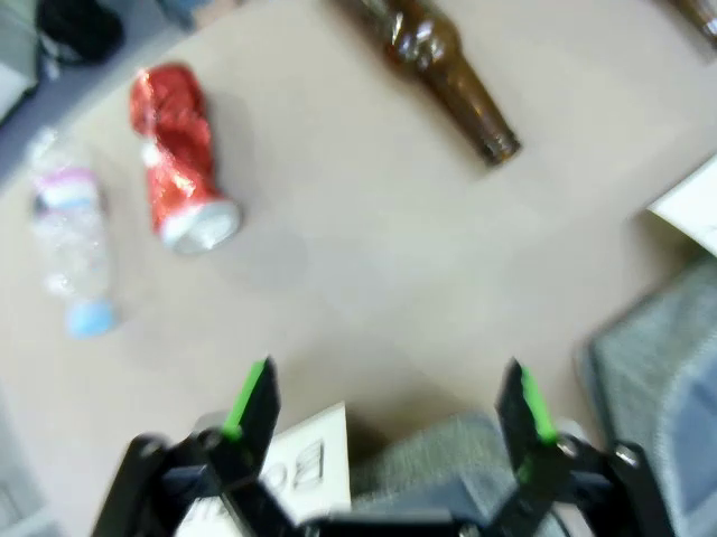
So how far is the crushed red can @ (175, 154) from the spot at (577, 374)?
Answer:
0.290 meters
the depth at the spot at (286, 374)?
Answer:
0.257 meters
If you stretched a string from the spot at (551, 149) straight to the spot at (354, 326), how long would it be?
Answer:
0.175 meters
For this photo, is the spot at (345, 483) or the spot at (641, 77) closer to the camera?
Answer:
the spot at (345, 483)
